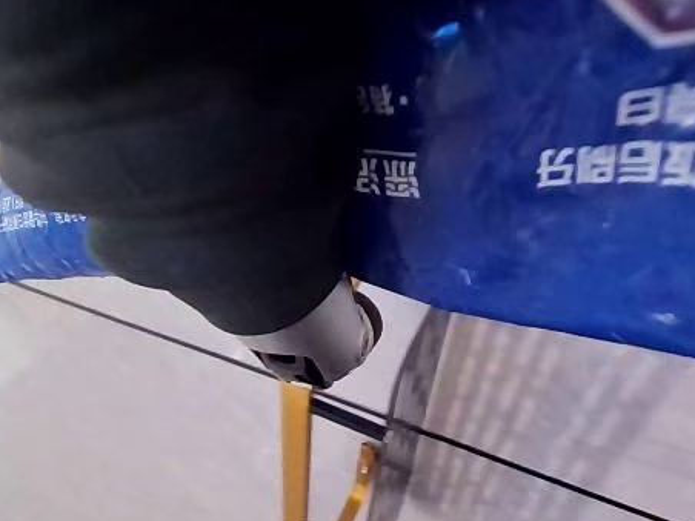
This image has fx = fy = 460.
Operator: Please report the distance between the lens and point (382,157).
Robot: Approximately 7.8 cm.
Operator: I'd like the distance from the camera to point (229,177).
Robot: Approximately 6.2 cm.
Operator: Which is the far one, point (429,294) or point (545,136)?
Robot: Point (429,294).
